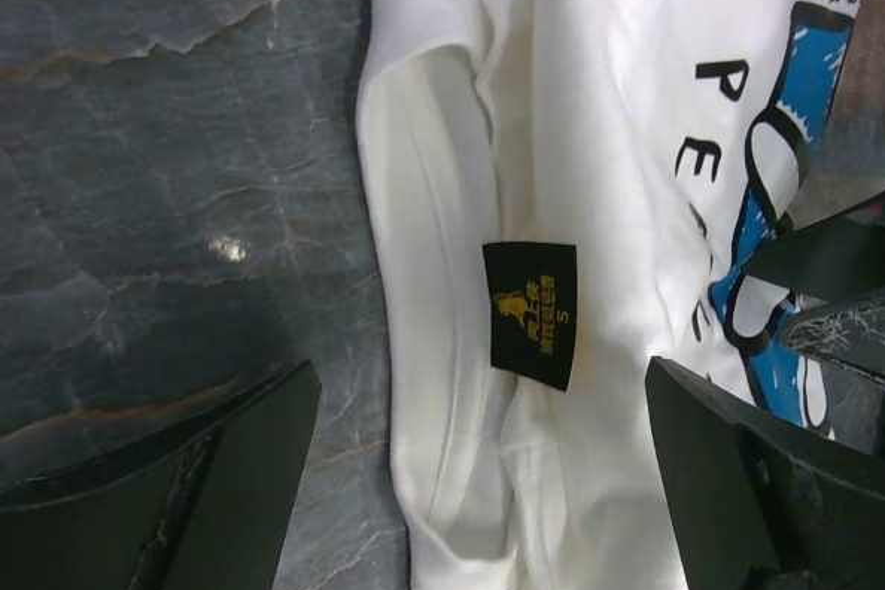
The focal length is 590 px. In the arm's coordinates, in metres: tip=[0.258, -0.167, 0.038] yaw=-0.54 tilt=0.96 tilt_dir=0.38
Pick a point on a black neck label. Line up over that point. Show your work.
Black neck label: pixel (531, 276)
Where the gripper would land: (412, 352)
Offset right in the picture ≈ 0.022 m
Offset up in the picture ≈ 0.024 m
Picture right, in the arm's axes = (cos(yaw), sin(yaw)) = (cos(-0.54), sin(-0.54)) = (0.858, -0.514)
Picture up, in the arm's axes = (-sin(yaw), cos(yaw)) = (0.514, 0.858)
Move = offset right × picture right + offset up × picture up = 0.022 × (0.858, -0.514) + 0.024 × (0.514, 0.858) = (0.031, 0.009) m
Target = tip + move = (0.258, -0.167) + (0.031, 0.009) = (0.289, -0.158) m
Length of the move = √(0.031² + 0.009²) = 0.032 m
Lined up before the move (within 0.02 m)? 0.032 ≥ 0.02, so no
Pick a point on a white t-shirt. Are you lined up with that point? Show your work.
White t-shirt: pixel (614, 99)
Where the gripper would land: (412, 352)
Offset right in the picture ≈ 0.029 m
Offset up in the picture ≈ 0.069 m
Picture right, in the arm's axes = (cos(yaw), sin(yaw)) = (cos(-0.54), sin(-0.54)) = (0.858, -0.514)
Picture up, in the arm's axes = (-sin(yaw), cos(yaw)) = (0.514, 0.858)
Move = offset right × picture right + offset up × picture up = 0.029 × (0.858, -0.514) + 0.069 × (0.514, 0.858) = (0.060, 0.044) m
Target = tip + move = (0.258, -0.167) + (0.060, 0.044) = (0.318, -0.123) m
Length of the move = √(0.060² + 0.044²) = 0.074 m
Lined up (within 0.02 m)? 0.074 ≥ 0.02, so no
